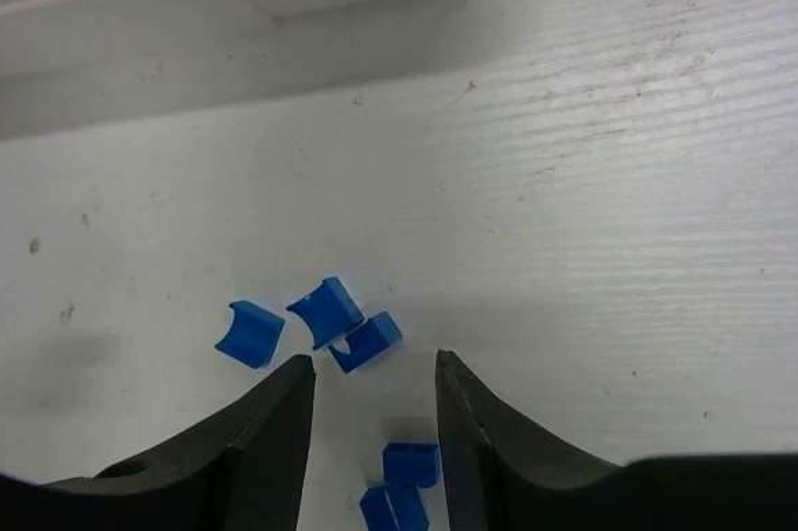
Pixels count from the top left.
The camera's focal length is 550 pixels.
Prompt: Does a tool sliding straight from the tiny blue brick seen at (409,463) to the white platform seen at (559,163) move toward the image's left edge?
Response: no

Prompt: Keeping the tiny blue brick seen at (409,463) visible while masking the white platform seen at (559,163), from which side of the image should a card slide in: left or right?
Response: right

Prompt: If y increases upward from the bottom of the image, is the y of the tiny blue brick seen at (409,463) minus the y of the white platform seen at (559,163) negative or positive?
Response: negative

